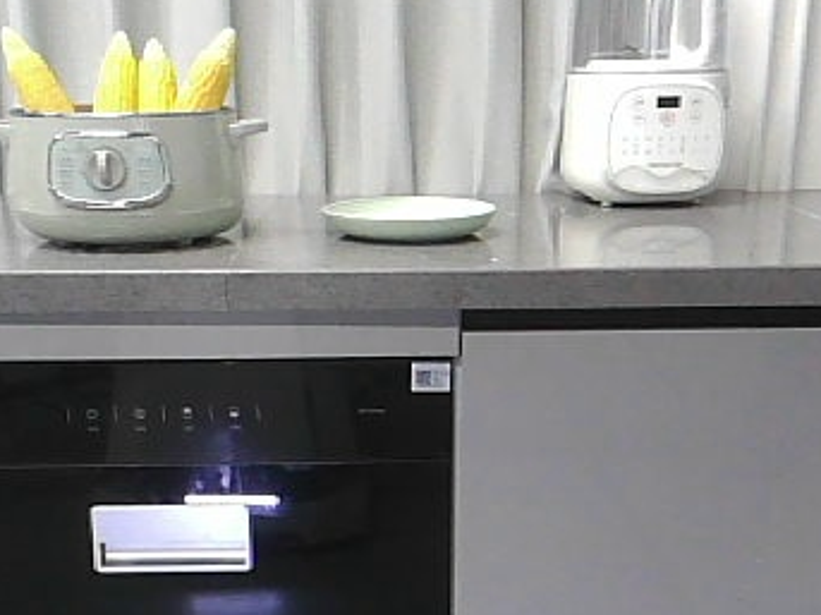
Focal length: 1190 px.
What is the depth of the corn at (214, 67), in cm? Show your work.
Actual size ≈ 9.2 cm
Opposite edges: (195, 111), (231, 30)
Size in the image = √((231 - 195)² + (111 - 30)²) = 89 px
Distance = focal length · actual size / size in the image = 1190 · 9.2 / 89 = 123.0 cm
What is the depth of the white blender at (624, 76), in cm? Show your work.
Actual size ≈ 20.0 cm
Opposite edges: (569, 76), (727, 78)
Size in the image = √((727 - 569)² + (78 - 76)²) = 158 px
Distance = focal length · actual size / size in the image = 1190 · 20.0 / 158 = 150.6 cm
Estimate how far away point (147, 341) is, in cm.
116.8
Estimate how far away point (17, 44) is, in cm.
126.7
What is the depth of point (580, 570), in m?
1.264
